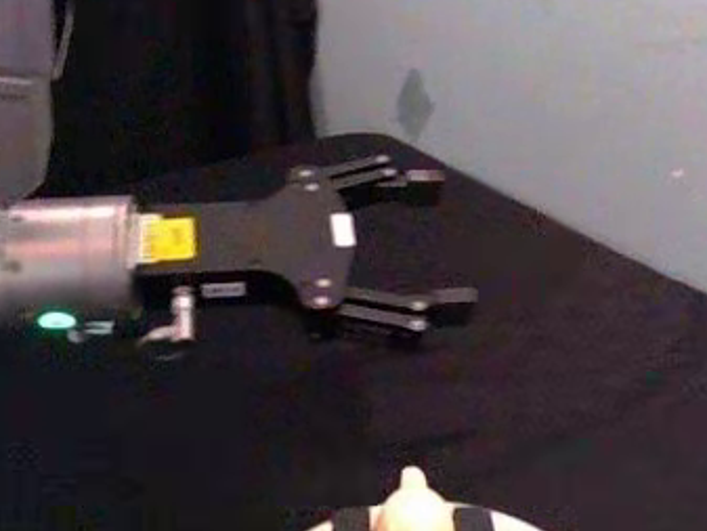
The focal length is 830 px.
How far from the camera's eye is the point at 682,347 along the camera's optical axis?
0.500 m

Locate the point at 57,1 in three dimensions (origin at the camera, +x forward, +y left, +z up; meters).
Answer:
(0.261, 0.093, 0.083)

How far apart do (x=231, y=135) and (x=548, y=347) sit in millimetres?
616

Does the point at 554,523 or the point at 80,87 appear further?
the point at 80,87

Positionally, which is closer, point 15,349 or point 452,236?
point 15,349

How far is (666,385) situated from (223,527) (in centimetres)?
26.0

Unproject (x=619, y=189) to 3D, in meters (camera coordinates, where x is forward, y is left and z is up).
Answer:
(0.607, -0.197, 0.056)

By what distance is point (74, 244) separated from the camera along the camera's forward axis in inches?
13.63

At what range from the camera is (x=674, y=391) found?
465mm

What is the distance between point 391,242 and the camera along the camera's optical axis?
2.168 feet

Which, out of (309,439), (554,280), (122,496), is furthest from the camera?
(554,280)

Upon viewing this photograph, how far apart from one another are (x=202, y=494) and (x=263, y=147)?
633 mm

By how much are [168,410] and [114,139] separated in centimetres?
56.6

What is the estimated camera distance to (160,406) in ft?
1.597

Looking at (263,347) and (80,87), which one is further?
(80,87)

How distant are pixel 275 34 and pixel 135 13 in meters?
0.157

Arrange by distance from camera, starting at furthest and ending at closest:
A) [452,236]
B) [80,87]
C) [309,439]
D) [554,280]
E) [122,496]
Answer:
[80,87] → [452,236] → [554,280] → [309,439] → [122,496]

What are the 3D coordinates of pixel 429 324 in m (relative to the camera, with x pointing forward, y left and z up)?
(0.356, -0.033, -0.025)

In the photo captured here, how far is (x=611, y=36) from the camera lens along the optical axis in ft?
1.876

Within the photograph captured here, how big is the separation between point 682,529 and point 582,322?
0.182 m

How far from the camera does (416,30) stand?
787 millimetres

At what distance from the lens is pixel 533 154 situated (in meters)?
0.685

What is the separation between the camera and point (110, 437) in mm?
463
